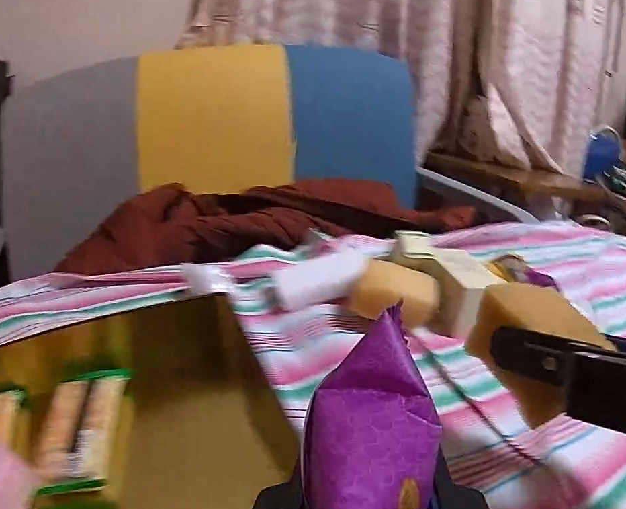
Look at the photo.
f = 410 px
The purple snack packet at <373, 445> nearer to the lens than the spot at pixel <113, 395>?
Yep
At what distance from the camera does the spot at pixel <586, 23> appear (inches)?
Close to 53.0 in.
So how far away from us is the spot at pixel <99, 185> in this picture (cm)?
I'd estimate 89.3 cm.
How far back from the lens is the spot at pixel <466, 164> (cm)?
It's about 128.8 cm away.
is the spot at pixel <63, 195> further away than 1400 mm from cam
Nope
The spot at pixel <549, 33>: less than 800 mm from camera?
Nope
